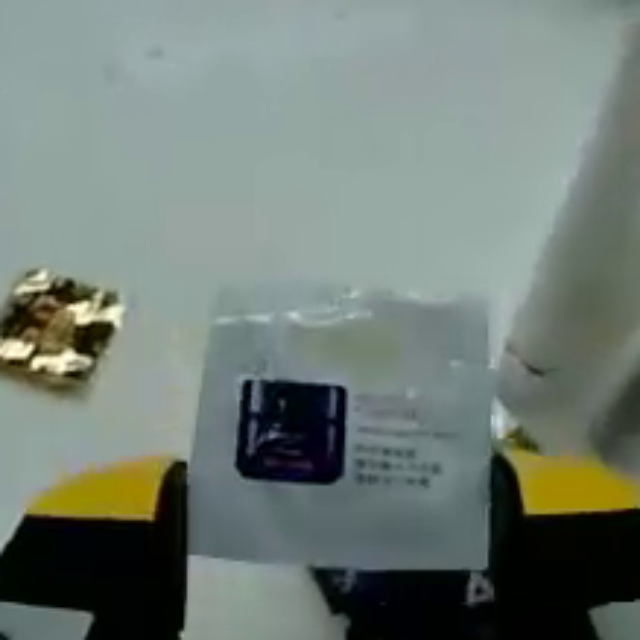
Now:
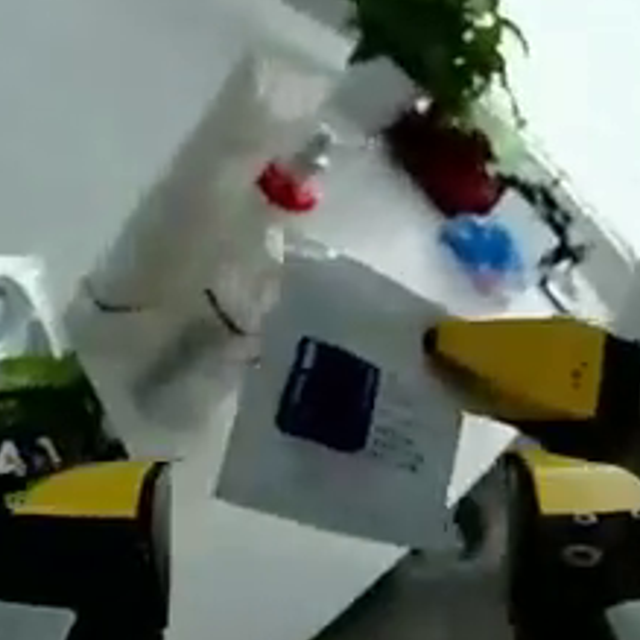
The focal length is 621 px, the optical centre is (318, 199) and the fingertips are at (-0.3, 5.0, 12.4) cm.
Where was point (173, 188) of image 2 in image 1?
[591, 218]
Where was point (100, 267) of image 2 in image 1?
[525, 327]
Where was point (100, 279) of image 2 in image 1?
[528, 340]
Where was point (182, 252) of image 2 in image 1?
[618, 285]
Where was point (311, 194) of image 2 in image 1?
out of view
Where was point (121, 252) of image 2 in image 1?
[547, 305]
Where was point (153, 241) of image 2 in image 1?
[582, 288]
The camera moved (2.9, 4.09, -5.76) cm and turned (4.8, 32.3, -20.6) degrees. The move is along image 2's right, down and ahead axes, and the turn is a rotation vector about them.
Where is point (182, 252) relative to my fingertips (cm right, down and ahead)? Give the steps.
In image 1: (618, 285)
Lens distortion: too large to triangulate
Depth ≈ 28.8 cm
Right of the camera = (x - centre x) * depth / focal length = (182 - 318) * 28.8 / 621 = -6.3 cm
Down from the camera = (y - centre y) * depth / focal length = (252 - 199) * 28.8 / 621 = 2.5 cm
From the fingertips = (right, down, depth) - fingertips = (-6.3, 2.5, 28.8) - (-0.3, 5.0, 12.4) = (-6.0, -2.5, 16.4) cm
Would closing now pinch that exact spot? no
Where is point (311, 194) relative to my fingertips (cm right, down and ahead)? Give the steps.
In image 1: out of view, so can't triangulate
Depth ≈ 32.0 cm
Right of the camera = (x - centre x) * depth / focal length = (311 - 318) * 32.0 / 621 = -0.4 cm
Down from the camera = (y - centre y) * depth / focal length = (194 - 199) * 32.0 / 621 = -0.3 cm
From the fingertips = (right, down, depth) - fingertips = (-0.4, -0.3, 32.0) - (-0.3, 5.0, 12.4) = (-0.1, -5.3, 19.6) cm
Would closing now pinch that exact spot? no
